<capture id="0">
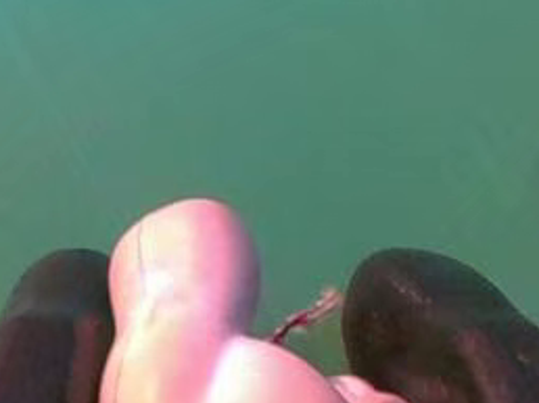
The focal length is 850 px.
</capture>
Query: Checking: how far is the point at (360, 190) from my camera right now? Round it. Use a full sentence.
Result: From where the picture was taken, the point at (360, 190) is about 12 cm away.
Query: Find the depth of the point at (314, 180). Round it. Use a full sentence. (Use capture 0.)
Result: The camera is separated from the point at (314, 180) by 12 cm.
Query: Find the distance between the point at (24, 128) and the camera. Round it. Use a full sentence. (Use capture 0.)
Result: Looking through the camera, the point at (24, 128) is about 11 cm away.
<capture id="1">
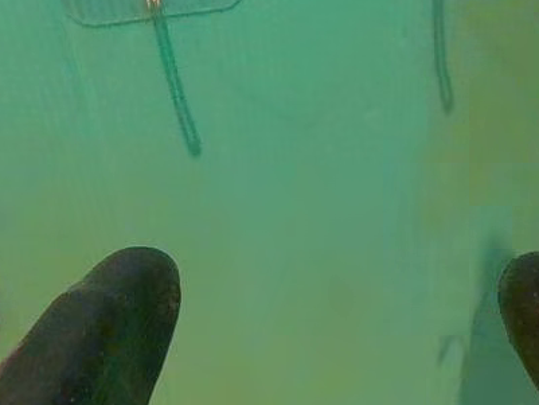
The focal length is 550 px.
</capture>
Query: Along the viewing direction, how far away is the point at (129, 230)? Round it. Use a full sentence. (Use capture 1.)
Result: Along the camera's viewing axis, the point at (129, 230) is 20 cm out.
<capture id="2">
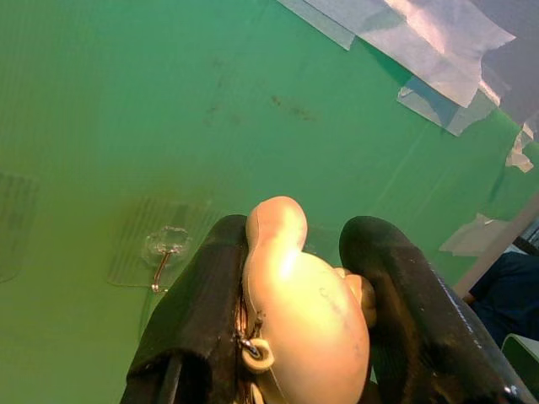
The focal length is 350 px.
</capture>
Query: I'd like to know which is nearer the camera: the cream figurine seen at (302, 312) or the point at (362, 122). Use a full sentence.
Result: Of the cream figurine seen at (302, 312) and the point at (362, 122), nearest the camera position is the cream figurine seen at (302, 312).
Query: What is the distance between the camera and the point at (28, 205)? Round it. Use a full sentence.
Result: The distance between the lens and the point at (28, 205) is 15 cm.
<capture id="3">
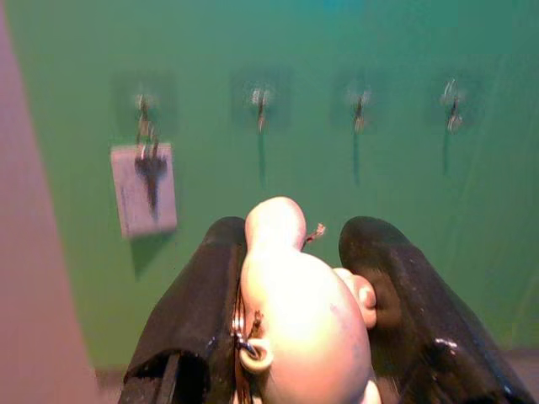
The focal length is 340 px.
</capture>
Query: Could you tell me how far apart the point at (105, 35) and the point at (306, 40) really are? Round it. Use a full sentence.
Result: The distance separating the point at (105, 35) and the point at (306, 40) is roughly 17 cm.
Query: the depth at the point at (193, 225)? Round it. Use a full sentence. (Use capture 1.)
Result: Relative to the camera, the point at (193, 225) sits at a depth of 21 cm.
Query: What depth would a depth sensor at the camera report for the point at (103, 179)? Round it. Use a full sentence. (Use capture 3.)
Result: The depth of the point at (103, 179) is 33 cm.
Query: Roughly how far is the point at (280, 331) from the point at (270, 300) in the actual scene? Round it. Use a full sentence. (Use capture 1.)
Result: The point at (280, 331) and the point at (270, 300) are 2 cm apart.
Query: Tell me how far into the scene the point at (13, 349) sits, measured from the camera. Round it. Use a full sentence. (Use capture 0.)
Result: The camera is separated from the point at (13, 349) by 7 cm.
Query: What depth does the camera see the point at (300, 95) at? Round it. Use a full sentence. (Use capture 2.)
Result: The distance from the camera to the point at (300, 95) is 18 cm.
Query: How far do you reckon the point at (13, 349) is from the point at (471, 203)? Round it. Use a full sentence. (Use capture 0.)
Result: The point at (471, 203) lies at a distance from the point at (13, 349) of about 7 cm.
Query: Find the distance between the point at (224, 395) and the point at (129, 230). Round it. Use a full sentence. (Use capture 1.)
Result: As the crow flies, the point at (224, 395) to the point at (129, 230) is 10 cm.
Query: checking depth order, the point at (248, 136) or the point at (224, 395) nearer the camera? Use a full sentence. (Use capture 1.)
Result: In the comparison between the point at (248, 136) and the point at (224, 395), the closer to the camera is the point at (248, 136).
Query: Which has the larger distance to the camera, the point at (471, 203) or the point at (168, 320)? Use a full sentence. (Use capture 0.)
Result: When the point at (471, 203) and the point at (168, 320) are compared by camera distance, the farther is the point at (471, 203).
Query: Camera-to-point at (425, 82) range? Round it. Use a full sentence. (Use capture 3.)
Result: Along the camera's viewing axis, the point at (425, 82) is 32 cm out.
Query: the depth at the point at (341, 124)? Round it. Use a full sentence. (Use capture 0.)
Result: Along the camera's viewing axis, the point at (341, 124) is 12 cm out.
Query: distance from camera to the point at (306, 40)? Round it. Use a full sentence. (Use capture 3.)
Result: The camera is separated from the point at (306, 40) by 30 cm.
